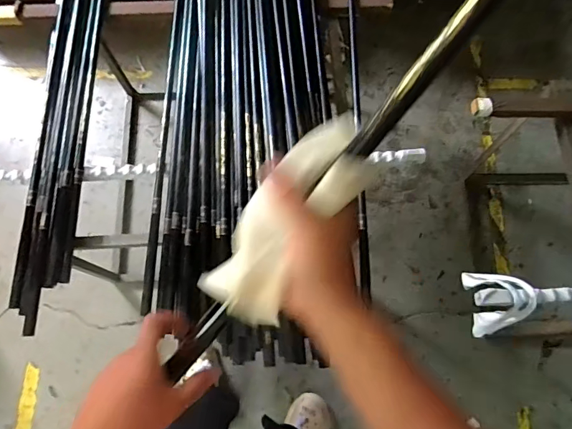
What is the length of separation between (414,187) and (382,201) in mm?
112

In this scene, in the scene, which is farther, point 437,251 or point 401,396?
point 437,251

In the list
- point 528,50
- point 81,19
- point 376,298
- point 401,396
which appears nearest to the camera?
point 401,396

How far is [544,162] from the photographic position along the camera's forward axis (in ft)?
4.10

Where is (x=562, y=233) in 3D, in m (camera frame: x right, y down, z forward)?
(0.856, 0.058, 1.296)

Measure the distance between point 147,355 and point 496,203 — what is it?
1.26 metres

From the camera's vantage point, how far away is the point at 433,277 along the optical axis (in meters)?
1.27

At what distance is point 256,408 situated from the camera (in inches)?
46.16

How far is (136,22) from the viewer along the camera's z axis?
156.1cm

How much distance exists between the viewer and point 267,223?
0.982ft

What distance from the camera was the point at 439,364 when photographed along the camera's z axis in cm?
121.5

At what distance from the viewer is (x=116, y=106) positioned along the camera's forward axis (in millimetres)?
1452

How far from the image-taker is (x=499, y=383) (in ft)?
3.76

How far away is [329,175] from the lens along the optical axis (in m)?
0.28

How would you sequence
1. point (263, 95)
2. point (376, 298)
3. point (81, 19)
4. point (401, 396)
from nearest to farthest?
point (401, 396)
point (263, 95)
point (81, 19)
point (376, 298)

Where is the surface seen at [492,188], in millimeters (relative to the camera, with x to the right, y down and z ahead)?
(669, -83, 1358)

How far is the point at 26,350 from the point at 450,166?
138.1cm

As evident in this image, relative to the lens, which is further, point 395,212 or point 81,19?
point 395,212

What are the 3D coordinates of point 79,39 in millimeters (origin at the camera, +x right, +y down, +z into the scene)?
(-458, -389, 949)

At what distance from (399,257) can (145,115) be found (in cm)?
94.4

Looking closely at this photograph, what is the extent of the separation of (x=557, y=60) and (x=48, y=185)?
6.181 feet

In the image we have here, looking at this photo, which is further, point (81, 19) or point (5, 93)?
point (5, 93)

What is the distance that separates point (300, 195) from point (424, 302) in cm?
107.7
